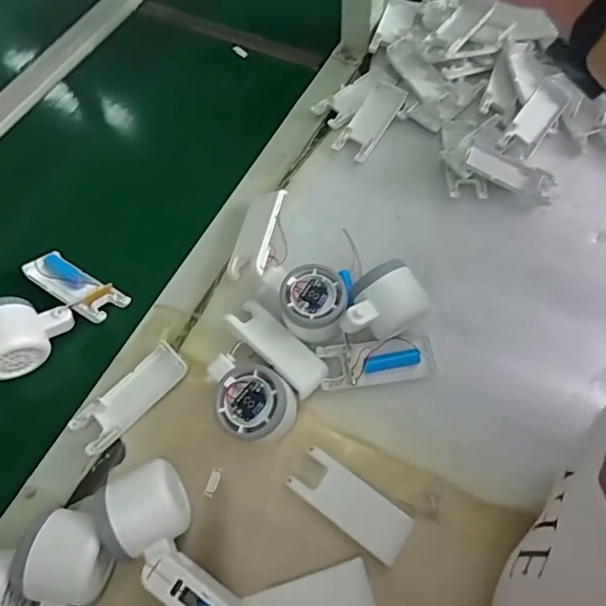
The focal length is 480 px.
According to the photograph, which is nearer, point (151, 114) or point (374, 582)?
point (374, 582)

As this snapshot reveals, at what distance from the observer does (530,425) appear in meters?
0.41

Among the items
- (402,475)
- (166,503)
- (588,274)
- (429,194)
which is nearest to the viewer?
(166,503)

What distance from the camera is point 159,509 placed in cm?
35.8

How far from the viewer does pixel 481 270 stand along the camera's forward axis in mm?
484

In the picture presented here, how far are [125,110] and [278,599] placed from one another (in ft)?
1.79

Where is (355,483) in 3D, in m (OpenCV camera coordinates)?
(0.043, 0.145, 0.393)

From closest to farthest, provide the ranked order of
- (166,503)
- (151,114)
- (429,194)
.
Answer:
1. (166,503)
2. (429,194)
3. (151,114)

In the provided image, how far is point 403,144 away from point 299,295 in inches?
9.17

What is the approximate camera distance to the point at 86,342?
496mm

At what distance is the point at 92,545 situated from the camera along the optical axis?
1.149 feet

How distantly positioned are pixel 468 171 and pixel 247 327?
28.0cm

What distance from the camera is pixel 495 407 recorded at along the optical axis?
0.43m

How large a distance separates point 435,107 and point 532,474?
1.295 ft

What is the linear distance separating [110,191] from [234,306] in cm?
26.1

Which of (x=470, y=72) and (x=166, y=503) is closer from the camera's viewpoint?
(x=166, y=503)

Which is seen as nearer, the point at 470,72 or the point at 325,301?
the point at 325,301

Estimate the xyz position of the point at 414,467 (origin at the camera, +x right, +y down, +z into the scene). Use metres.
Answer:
(0.093, 0.137, 0.405)

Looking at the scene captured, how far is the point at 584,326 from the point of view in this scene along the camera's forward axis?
1.463 ft

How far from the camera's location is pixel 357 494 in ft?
1.27

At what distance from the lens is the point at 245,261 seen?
1.523 feet

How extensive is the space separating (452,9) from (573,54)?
204mm

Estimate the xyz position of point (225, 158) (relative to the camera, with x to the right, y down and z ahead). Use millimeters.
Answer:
(-96, -180, 596)
